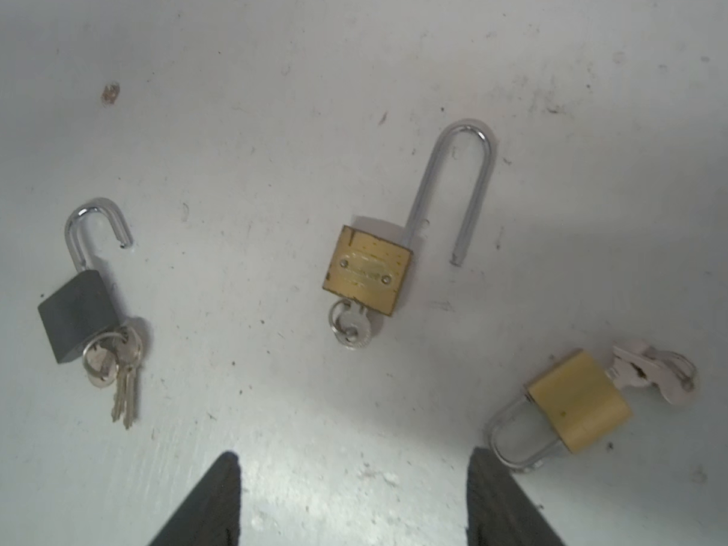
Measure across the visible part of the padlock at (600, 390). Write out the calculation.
Real size ≈ 7.1 cm
Edge pixels: (488, 441), (680, 355)
Apparent size = √((680 - 488)² + (441 - 355)²) = 210 px
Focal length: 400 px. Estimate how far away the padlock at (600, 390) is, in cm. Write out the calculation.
Distance from the camera = focal length · real size / apparent size = 400 · 7.1 / 210 = 13.5 cm
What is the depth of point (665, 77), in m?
0.149
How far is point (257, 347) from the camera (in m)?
0.173
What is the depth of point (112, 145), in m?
0.204
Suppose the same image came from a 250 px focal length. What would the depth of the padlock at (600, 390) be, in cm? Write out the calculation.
Distance from the camera = focal length · real size / apparent size = 250 · 7.1 / 210 = 8.5 cm
